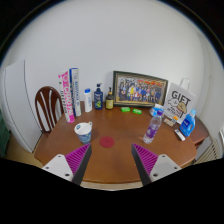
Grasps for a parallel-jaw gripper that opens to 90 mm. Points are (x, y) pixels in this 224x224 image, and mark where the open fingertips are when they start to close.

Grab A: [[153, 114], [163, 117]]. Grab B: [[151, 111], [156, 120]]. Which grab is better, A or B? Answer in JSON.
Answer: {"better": "A", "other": "misses"}

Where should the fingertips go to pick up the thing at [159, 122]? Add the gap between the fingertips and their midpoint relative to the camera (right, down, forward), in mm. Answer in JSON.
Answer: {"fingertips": [[152, 113], [164, 119]], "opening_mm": 74, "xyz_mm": [235, 25, 405]}

